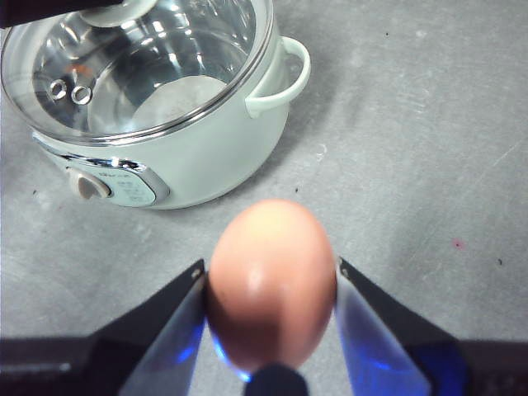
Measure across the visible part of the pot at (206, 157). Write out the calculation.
Actual size ≈ 24.1 cm
Edges: (12, 104), (289, 104)
Size in pixels = 289 − 12 = 277 px
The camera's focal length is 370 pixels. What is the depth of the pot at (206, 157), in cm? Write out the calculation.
Depth = focal length × actual size ÷ size in pixels = 370 × 24.1 ÷ 277 = 32.2 cm
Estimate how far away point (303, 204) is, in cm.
38.0
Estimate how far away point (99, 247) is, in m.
0.387
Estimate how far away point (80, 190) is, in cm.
31.1
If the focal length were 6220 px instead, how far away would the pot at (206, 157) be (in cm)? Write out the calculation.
Depth = focal length × actual size ÷ size in pixels = 6220 × 24.1 ÷ 277 = 541.2 cm
